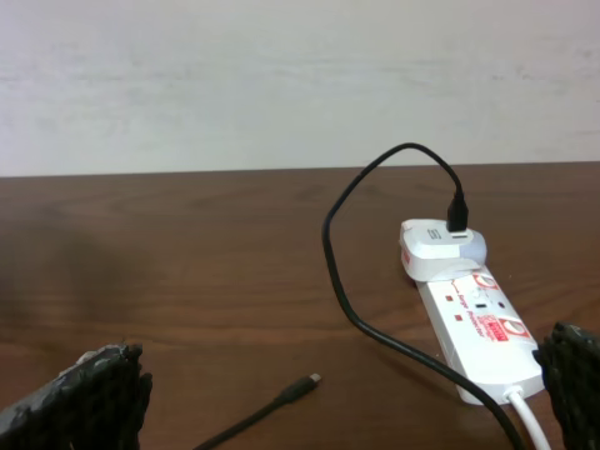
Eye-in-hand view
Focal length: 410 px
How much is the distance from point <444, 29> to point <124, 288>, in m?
Approximately 0.485m.
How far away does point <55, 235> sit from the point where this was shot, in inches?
18.8in or so.
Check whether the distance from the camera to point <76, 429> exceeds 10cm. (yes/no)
no
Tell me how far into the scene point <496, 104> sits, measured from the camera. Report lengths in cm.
Maybe 56.0cm.
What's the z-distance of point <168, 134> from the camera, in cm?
It's roughly 59.3cm from the lens.
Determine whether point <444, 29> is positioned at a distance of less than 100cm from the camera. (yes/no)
yes
